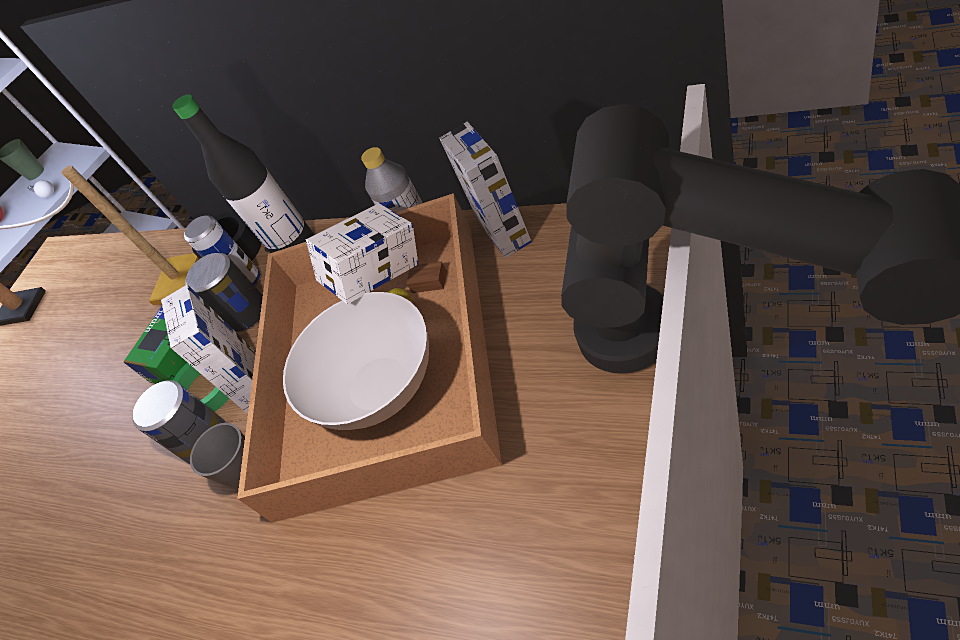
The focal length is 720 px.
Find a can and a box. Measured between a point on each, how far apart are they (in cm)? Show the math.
Can: pixel (173, 417), depth ~ 90.6 cm
Box: pixel (363, 252), depth ~ 92.8 cm
Gap in the image plane ~ 31.6 cm
Depth gap = 92.8 - 90.6 = 2.2 cm
Total distance = sqrt(gap in the image plane**2 + depth gap**2) = sqrt(31.6**2 + 2.2**2) = 31.7 cm
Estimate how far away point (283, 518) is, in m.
0.89
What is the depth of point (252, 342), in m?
1.09
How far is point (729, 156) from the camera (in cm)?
130.8
